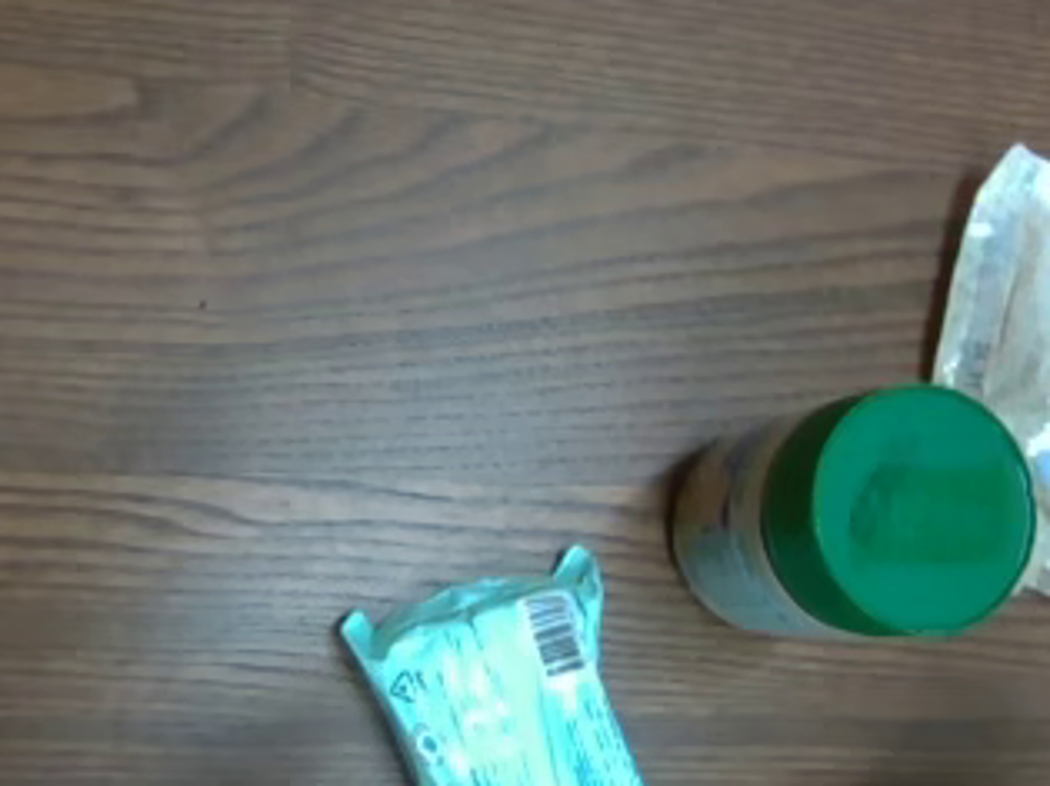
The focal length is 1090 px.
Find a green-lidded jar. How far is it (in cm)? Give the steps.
Pixel: (851, 517)
Edge pixels: (675, 511), (1035, 511)
Apparent size = 1035 − 675 = 360 px
Actual size ≈ 9.7 cm
Depth = focal length × actual size ÷ apparent size = 1090 × 9.7 ÷ 360 = 29.4 cm
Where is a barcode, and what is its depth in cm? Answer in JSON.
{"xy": [548, 607], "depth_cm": 32.1}
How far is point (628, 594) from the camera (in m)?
0.349
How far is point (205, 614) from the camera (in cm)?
32.3
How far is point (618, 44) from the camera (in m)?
0.363
